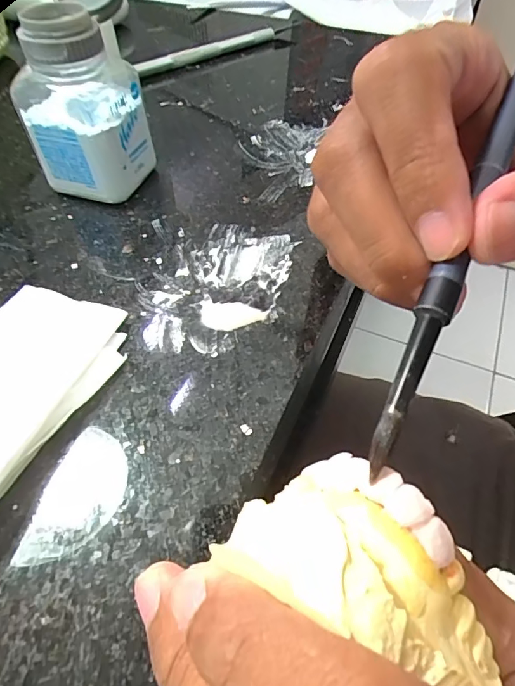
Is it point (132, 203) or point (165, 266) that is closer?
point (165, 266)

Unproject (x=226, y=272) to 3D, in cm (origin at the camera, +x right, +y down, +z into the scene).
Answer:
(-1.2, -2.8, 17.7)

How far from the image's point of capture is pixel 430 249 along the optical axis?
0.345 ft

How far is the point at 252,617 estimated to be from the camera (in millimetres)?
71

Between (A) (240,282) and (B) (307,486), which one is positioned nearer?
(B) (307,486)

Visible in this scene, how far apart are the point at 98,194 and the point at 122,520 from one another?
0.142 meters

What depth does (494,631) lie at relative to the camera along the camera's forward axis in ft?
0.321

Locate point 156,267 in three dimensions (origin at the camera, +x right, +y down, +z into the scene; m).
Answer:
(-0.041, -0.031, 0.179)

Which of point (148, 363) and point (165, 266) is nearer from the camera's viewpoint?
point (148, 363)

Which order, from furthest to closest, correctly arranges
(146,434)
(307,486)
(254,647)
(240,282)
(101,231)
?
1. (101,231)
2. (240,282)
3. (146,434)
4. (307,486)
5. (254,647)

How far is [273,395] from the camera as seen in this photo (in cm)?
14.3

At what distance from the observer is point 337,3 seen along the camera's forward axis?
1.431 ft

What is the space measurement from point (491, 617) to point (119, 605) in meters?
0.086

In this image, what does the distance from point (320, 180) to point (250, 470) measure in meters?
0.083

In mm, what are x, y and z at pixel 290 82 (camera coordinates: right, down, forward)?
(21, -169, 281)

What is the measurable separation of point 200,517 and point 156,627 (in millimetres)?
29

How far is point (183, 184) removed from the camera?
0.213 m

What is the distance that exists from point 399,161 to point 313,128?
0.163 meters

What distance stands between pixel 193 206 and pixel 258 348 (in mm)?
87

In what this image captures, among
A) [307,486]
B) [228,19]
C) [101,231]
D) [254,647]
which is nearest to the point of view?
[254,647]

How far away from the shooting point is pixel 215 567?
8.4 cm

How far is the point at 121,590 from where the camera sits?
0.363 ft

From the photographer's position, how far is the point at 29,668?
0.334 feet
